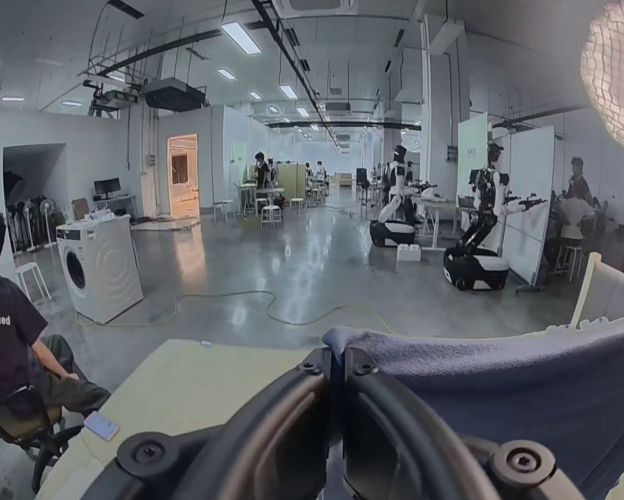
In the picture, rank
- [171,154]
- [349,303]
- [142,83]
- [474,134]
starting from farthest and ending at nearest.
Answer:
[171,154], [142,83], [474,134], [349,303]

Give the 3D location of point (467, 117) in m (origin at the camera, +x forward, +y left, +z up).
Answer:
(4.631, -3.394, 2.959)

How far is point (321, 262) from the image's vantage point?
132.20 inches

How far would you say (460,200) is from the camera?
10.380ft

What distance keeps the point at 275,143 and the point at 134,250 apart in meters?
5.666

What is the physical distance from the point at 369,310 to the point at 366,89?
721.7cm

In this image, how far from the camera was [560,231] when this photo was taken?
237.0cm

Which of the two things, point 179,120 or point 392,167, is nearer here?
point 392,167

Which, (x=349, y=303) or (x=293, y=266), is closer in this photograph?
(x=349, y=303)

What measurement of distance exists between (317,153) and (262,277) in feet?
16.181

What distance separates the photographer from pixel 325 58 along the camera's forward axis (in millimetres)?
5916

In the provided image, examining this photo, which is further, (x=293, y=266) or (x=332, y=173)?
(x=332, y=173)

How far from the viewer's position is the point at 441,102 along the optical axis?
4666 mm

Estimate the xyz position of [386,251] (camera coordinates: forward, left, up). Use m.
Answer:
(3.731, -1.088, -0.024)

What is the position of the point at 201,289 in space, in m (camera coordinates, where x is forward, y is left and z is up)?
(2.611, 1.169, -0.415)

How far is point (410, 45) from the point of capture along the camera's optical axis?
15.572 ft

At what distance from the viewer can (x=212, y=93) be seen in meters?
6.031

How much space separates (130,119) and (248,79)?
11.190 feet

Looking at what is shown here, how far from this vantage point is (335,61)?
6041mm

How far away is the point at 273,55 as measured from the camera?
525.9cm

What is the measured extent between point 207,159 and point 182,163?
1013 millimetres

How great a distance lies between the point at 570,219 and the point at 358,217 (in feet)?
14.514

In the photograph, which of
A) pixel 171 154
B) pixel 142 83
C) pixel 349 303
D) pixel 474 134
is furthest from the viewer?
pixel 171 154
